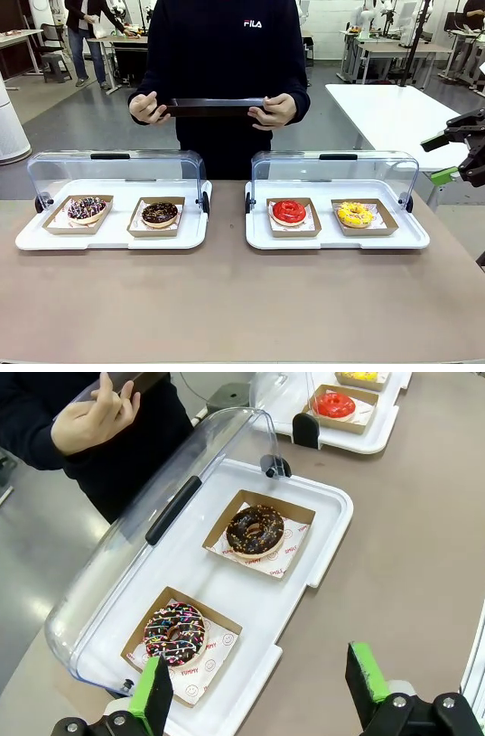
In camera coordinates, the sprinkled donut located at (x=174, y=635) has a depth of 17.3 inches.
The spot at pixel (x=58, y=474) appears at a camera distance of 94.2 inches.
The distance between the lens and the spot at pixel (x=40, y=509) is 87.2 inches.
Of the two, the spot at pixel (x=74, y=447) and the spot at pixel (x=78, y=532), the one nearest the camera is the spot at pixel (x=74, y=447).
The camera's distance to the spot at pixel (x=36, y=735) is greater than its distance to the spot at pixel (x=128, y=560) by 37.5 inches.
Measured from the camera, the spot at pixel (x=265, y=548) is 19.3 inches away.
